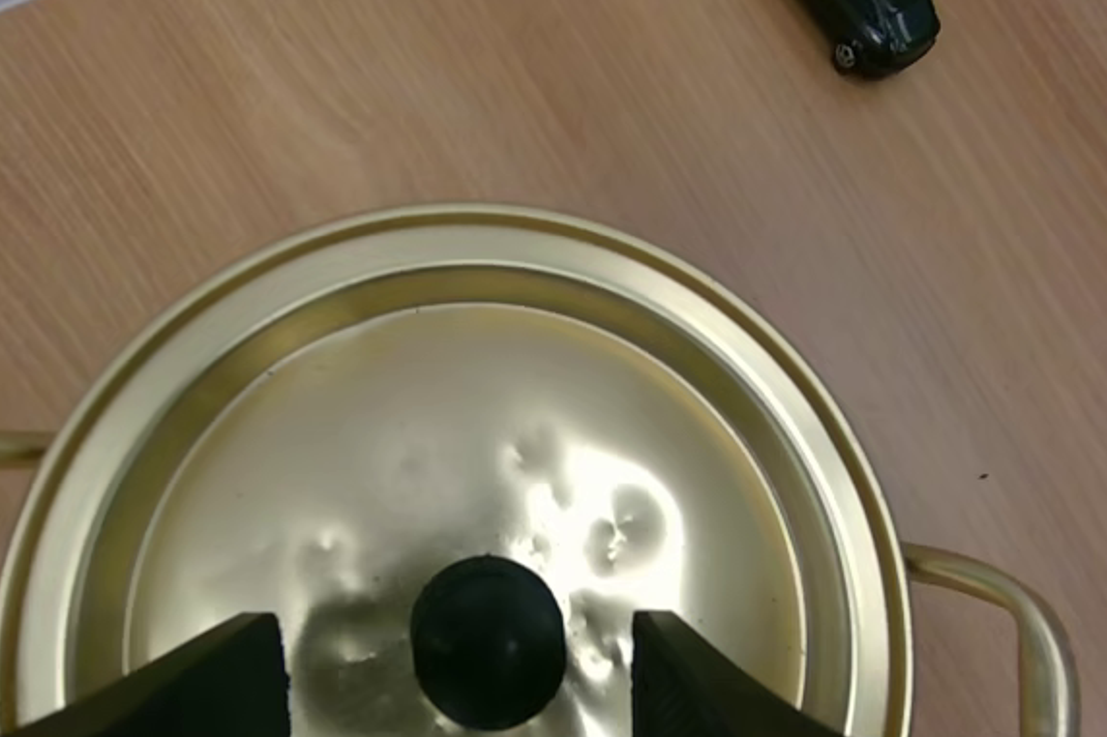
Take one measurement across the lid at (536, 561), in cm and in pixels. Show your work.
True span ~ 17.1 cm
Edge pixels: (8, 561), (897, 561)
Apparent span = 897 - 8 = 889 px
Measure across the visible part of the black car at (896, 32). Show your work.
True span ~ 3.4 cm
Edge pixels: (825, 32), (937, 32)
Apparent span = 937 - 825 = 112 px
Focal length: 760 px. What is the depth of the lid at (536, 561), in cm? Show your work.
Distance from the camera = focal length * true span / apparent span = 760 * 17.1 / 889 = 14.6 cm
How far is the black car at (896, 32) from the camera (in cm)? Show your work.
Distance from the camera = focal length * true span / apparent span = 760 * 3.4 / 112 = 23.1 cm
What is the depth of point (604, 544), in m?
0.148
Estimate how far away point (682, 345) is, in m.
0.159
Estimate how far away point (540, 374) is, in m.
0.156
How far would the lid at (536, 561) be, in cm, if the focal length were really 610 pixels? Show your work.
Distance from the camera = focal length * true span / apparent span = 610 * 17.1 / 889 = 11.7 cm
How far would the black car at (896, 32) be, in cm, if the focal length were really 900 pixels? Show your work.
Distance from the camera = focal length * true span / apparent span = 900 * 3.4 / 112 = 27.3 cm
